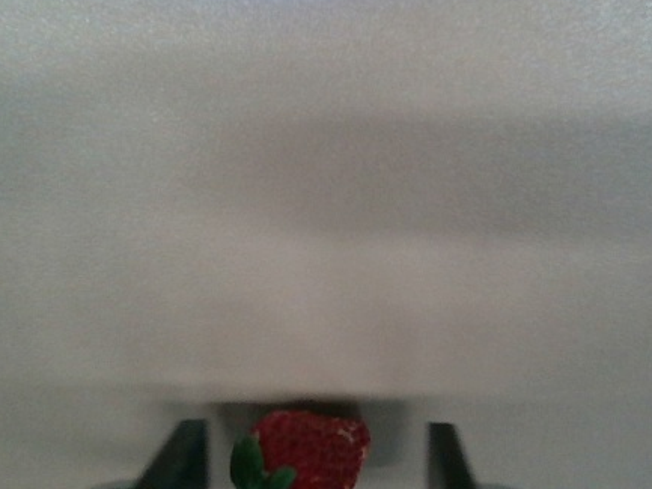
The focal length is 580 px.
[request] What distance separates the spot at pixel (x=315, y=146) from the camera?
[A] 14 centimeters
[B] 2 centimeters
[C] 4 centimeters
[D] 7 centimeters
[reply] A
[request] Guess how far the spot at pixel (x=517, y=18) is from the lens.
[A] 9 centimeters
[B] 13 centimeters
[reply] B
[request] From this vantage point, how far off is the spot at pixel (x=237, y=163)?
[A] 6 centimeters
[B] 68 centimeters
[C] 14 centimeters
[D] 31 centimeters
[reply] C
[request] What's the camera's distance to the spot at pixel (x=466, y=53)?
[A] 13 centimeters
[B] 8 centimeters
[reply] A
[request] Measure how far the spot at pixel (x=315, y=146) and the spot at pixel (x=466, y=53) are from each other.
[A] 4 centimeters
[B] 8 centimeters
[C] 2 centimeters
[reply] A
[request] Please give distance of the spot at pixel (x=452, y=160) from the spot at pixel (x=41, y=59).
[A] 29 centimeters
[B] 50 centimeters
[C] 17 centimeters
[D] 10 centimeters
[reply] D
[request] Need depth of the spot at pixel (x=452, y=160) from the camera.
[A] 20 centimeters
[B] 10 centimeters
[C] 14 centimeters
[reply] C
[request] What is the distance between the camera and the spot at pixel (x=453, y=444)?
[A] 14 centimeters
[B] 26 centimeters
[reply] A
